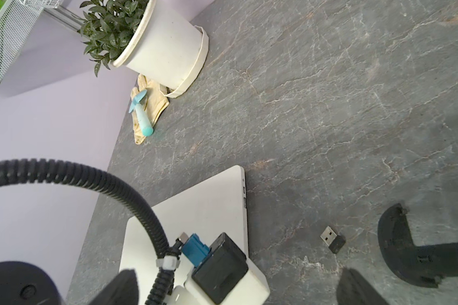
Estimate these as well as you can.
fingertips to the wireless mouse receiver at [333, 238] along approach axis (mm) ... 118
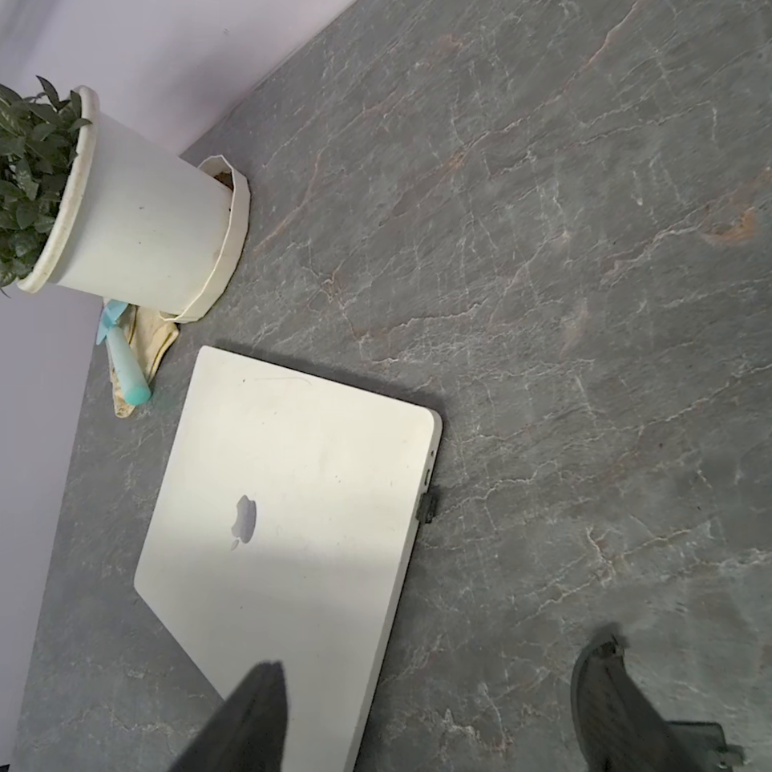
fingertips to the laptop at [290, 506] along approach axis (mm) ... 234
